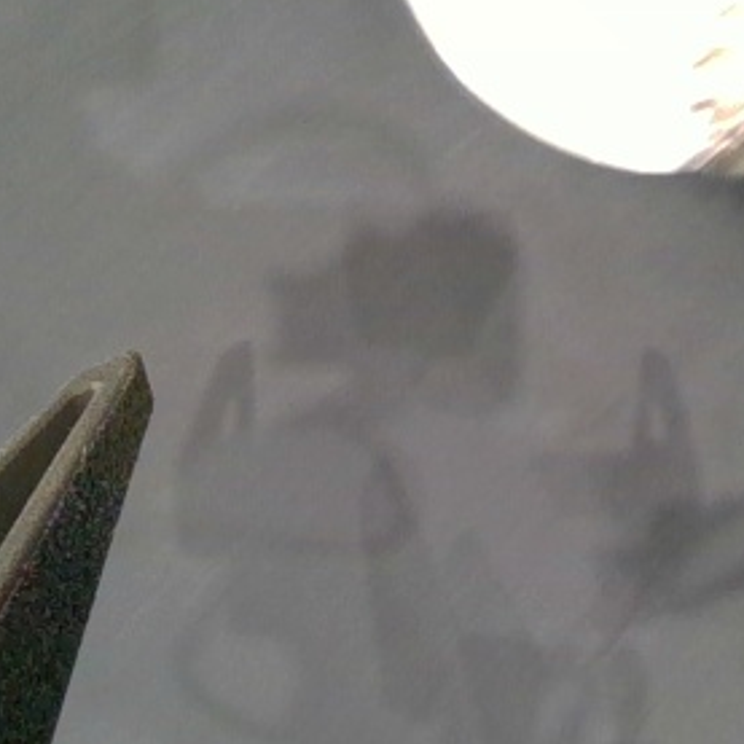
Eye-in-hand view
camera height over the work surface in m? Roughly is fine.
0.22
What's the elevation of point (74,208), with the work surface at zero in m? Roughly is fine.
0.00
